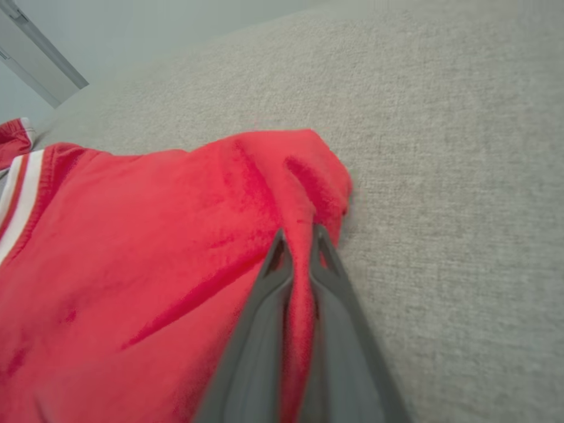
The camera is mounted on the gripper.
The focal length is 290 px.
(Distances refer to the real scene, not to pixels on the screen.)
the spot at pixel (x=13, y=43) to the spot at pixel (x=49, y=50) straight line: 8.4 cm
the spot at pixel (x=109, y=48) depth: 78.3 cm
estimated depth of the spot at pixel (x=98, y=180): 19.1 cm
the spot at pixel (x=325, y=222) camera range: 11.0 cm
